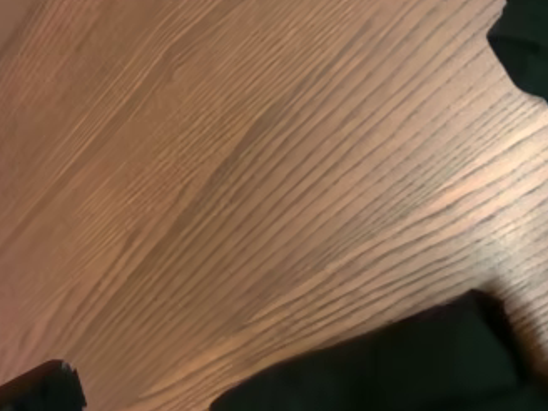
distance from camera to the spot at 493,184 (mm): 309
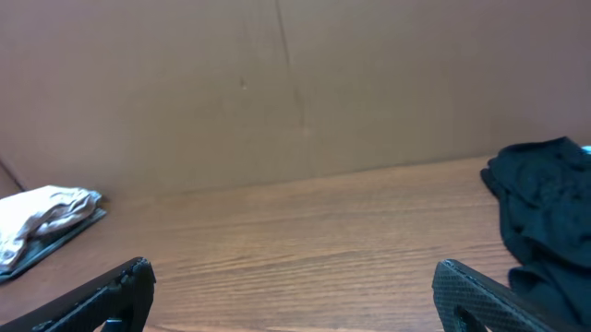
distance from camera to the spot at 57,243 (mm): 608
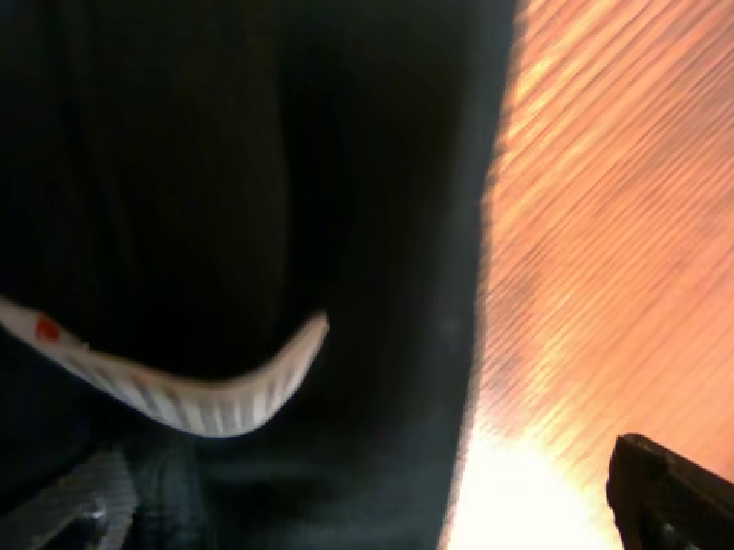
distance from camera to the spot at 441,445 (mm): 136
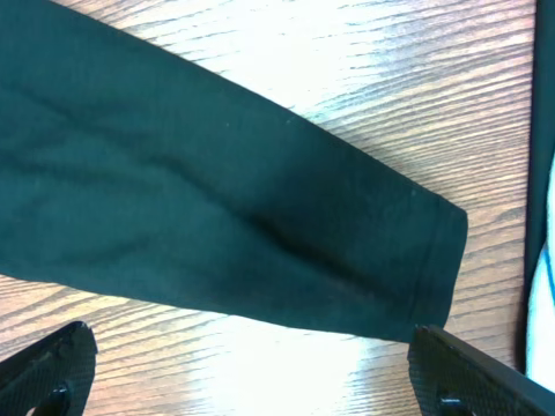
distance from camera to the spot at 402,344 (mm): 266
